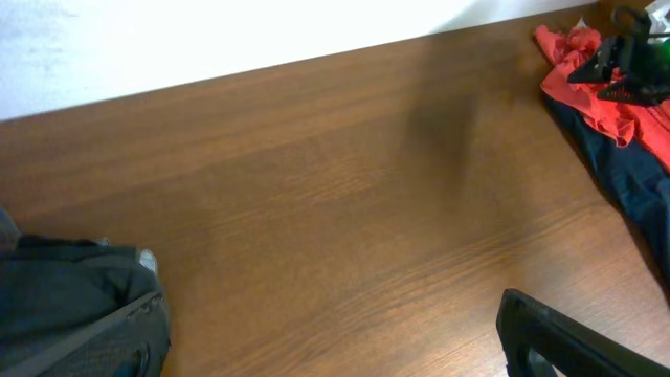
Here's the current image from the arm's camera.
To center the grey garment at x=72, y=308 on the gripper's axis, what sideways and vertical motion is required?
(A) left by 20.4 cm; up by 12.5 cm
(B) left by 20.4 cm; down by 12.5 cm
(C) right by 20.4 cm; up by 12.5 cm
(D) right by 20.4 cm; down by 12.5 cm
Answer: B
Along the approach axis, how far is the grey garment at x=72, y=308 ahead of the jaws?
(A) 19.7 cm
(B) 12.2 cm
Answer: B
